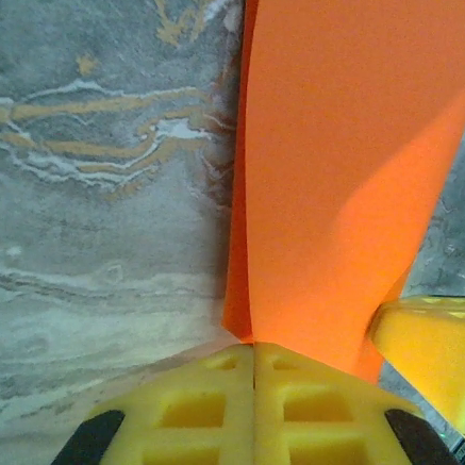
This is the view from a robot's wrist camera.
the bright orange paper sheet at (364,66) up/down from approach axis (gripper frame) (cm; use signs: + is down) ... -6.0
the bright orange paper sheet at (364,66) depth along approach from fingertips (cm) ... 3.6
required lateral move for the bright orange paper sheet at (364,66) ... right
